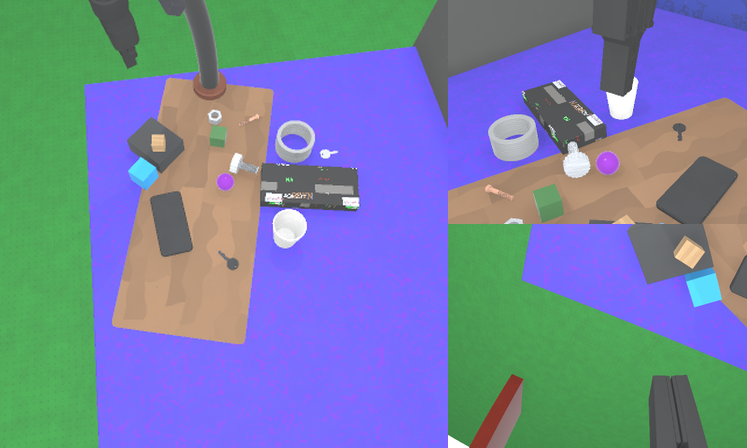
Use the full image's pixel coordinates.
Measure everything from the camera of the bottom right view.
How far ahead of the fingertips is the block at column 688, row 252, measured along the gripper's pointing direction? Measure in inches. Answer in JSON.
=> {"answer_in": 8.6}
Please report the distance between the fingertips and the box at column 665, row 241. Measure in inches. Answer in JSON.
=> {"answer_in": 10.1}
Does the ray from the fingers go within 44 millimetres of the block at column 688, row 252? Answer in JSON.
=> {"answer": false}
